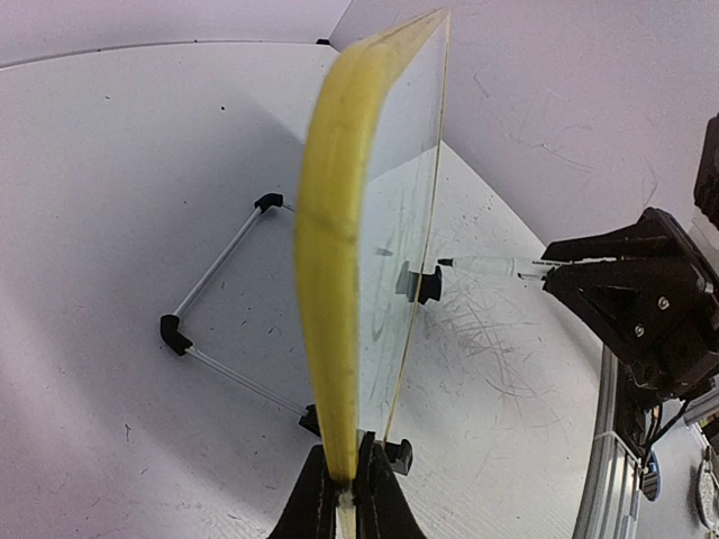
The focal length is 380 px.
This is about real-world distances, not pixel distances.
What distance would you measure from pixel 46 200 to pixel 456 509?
0.364m

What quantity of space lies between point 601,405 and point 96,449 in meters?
0.532

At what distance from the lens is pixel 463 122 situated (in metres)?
0.614

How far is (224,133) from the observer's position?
0.343m

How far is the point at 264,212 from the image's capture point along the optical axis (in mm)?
308

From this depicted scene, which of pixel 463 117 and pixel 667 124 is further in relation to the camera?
pixel 463 117

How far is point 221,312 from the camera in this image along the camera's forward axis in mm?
236

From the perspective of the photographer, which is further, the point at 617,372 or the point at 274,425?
the point at 617,372

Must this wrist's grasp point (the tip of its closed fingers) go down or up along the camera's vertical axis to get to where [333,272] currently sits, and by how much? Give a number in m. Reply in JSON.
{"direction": "up", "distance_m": 0.051}

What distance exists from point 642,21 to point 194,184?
0.650 metres

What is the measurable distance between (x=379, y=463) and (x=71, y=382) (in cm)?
17.7

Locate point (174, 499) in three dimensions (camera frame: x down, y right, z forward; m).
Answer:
(0.120, -0.089, 0.155)

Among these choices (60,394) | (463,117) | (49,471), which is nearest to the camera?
(49,471)

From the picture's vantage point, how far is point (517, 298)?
0.436 meters

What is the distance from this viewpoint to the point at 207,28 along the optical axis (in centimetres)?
45.5

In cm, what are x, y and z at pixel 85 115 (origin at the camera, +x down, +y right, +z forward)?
(-13.1, -23.4, 26.7)

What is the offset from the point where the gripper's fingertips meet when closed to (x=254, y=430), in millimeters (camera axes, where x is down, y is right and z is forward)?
(45, -55, 107)

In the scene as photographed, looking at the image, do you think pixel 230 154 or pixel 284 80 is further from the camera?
pixel 284 80

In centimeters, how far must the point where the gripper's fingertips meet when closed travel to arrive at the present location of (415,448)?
17.7

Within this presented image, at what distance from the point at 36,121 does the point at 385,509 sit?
364 mm

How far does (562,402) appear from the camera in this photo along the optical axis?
0.362m

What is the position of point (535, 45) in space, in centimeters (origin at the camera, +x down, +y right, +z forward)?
(-34.8, 29.8, 49.7)

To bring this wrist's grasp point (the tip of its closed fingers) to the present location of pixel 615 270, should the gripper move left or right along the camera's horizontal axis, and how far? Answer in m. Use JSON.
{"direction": "right", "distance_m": 0.123}

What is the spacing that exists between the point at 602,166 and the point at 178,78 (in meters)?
0.614

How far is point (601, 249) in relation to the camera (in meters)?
0.165

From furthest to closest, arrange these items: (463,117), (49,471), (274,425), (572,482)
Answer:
(463,117) > (572,482) > (274,425) > (49,471)

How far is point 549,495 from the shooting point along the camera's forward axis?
10.76 inches
